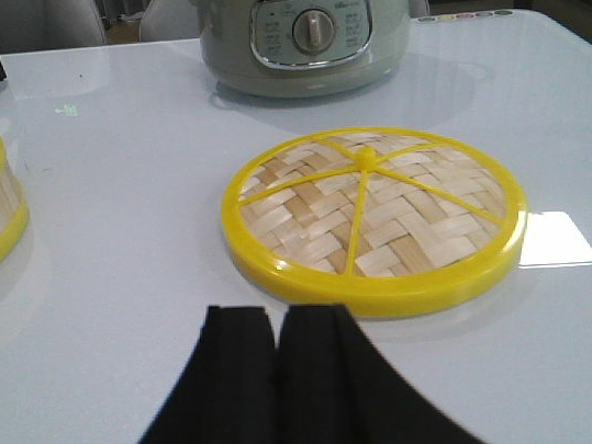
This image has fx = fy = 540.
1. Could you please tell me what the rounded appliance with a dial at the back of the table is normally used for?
Cooking food
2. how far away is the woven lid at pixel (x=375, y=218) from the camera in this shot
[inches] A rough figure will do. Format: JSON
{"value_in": 14}
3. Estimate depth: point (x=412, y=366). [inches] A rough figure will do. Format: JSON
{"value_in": 12}
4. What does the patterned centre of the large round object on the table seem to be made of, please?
Woven bamboo or similar strips
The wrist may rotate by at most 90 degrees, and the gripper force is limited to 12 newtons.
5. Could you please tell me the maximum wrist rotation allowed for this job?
The wrist may rotate by at most 90 degrees.
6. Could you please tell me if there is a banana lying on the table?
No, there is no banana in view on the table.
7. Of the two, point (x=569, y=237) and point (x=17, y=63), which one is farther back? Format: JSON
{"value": "point (x=17, y=63)"}
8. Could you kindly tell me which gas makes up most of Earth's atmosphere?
Nitrogen makes up most of Earth's atmosphere.
